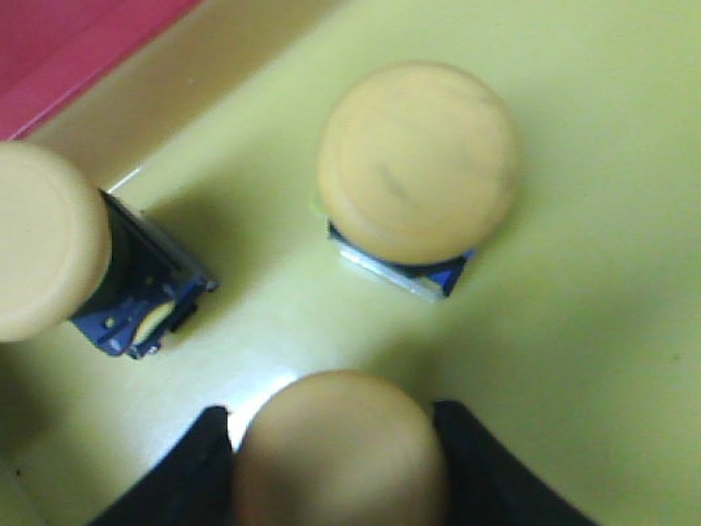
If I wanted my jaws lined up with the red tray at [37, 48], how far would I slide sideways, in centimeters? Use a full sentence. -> The sideways correction needed to align the end effector with the red tray at [37, 48] is 10.0 centimeters to the left.
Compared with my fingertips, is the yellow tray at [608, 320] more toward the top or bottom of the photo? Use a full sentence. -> The yellow tray at [608, 320] is closer to the top edge than the fingertips.
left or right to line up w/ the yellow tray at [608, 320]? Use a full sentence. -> Compared with the jaws, the yellow tray at [608, 320] is off to the right.
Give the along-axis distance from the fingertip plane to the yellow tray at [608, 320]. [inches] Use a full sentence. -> Looking down the gripper's axis, the fingertips are behind the yellow tray at [608, 320] by 2.8 inches.
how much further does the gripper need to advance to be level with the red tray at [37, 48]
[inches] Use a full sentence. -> The gripper's remaining advance to be level with the red tray at [37, 48] is 5.0 inches.
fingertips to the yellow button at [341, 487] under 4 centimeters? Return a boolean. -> True
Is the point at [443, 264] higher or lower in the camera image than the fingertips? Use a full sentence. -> In the camera image, the point at [443, 264] appears higher than the fingertips.
